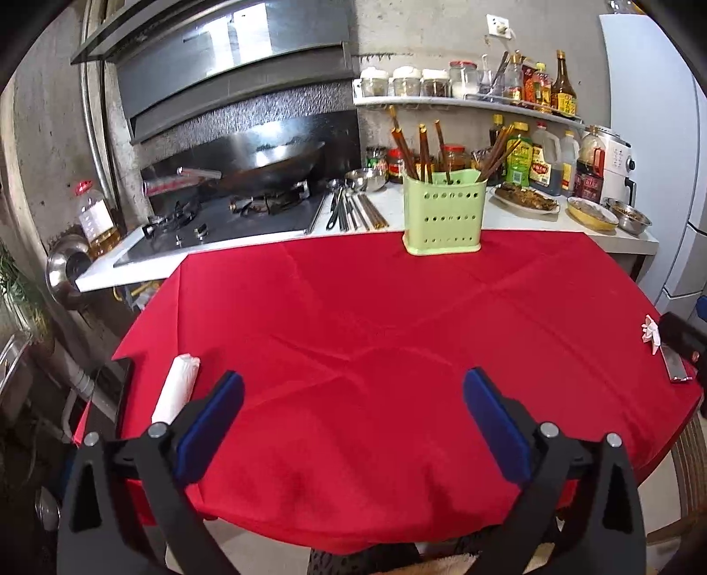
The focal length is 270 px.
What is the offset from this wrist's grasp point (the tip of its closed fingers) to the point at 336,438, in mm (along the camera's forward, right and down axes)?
(102, -15, 97)

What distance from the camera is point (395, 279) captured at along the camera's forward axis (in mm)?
416

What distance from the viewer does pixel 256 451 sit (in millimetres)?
223

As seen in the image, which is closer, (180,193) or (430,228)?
(430,228)

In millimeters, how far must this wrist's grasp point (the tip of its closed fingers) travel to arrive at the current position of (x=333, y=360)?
182

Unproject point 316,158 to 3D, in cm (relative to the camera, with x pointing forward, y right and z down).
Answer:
(66.2, -9.8, -37.7)

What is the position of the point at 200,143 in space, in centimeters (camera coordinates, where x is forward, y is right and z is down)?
(78.5, -57.0, -57.8)

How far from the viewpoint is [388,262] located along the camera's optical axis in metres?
0.456

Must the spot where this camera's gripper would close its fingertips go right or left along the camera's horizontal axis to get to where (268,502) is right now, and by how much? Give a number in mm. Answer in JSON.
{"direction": "left", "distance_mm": 74}

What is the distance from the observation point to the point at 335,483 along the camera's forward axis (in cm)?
19.7

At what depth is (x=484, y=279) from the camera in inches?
15.50

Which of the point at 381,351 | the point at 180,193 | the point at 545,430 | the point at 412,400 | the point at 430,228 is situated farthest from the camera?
the point at 180,193

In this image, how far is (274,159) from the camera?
78.6cm

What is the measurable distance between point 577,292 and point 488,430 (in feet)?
1.374

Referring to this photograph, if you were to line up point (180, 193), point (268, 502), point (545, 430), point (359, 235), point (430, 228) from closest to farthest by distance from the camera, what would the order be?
1. point (545, 430)
2. point (268, 502)
3. point (430, 228)
4. point (359, 235)
5. point (180, 193)

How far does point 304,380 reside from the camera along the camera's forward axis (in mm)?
288

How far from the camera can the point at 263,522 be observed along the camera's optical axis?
0.166m

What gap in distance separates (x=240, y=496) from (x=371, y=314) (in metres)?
0.270

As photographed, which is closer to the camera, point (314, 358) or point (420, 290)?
point (314, 358)

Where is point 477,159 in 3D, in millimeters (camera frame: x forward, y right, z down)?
(754, 416, -462)

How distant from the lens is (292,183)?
0.674 meters

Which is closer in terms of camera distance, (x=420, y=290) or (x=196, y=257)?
(x=420, y=290)

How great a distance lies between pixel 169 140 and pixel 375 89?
80.6 centimetres

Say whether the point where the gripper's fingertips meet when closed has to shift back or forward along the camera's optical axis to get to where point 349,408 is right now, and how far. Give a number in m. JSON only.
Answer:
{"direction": "forward", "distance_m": 0.127}

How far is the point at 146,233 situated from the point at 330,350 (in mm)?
809

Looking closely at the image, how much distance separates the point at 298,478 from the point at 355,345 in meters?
0.168

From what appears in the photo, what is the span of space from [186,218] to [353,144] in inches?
24.41
